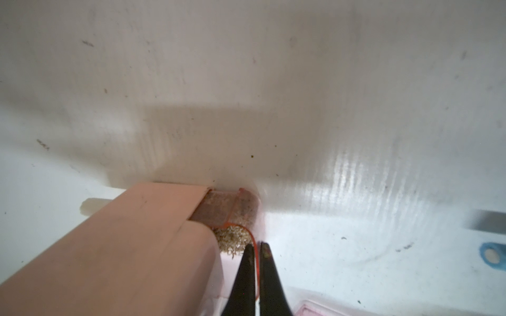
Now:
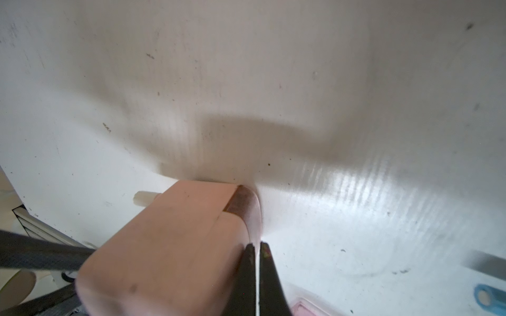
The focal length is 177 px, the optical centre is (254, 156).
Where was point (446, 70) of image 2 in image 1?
[429, 19]
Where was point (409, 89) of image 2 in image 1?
[394, 46]
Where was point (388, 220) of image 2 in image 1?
[386, 195]
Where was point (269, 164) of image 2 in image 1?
[252, 156]
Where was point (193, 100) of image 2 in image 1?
[150, 92]
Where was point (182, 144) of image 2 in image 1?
[145, 149]
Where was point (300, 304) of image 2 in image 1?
[304, 307]
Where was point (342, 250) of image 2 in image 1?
[343, 237]
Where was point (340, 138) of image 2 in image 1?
[328, 112]
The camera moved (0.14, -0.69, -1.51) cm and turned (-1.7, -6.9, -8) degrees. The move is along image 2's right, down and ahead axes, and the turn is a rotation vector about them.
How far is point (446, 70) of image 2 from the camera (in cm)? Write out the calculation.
Match in image 1: (429, 19)
Lens distortion: small, but non-square pixels can throw off triangulation
Estimated depth ≈ 7.0 cm
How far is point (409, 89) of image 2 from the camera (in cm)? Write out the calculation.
Match in image 1: (394, 46)
Lens distortion: small, but non-square pixels can throw off triangulation
Estimated depth ≈ 7.5 cm
